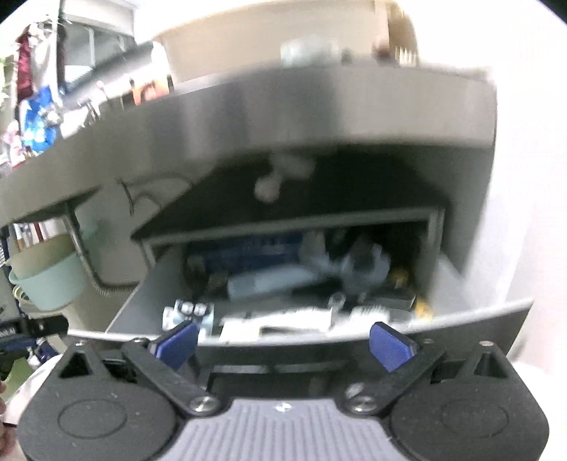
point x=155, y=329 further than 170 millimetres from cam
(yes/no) Yes
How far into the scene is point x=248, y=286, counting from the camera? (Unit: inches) 16.3
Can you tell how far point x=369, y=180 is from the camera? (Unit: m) 0.448
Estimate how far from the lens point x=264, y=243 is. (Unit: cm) 45.8
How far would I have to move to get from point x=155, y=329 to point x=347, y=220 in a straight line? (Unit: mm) 316
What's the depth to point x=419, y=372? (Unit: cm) 6.2
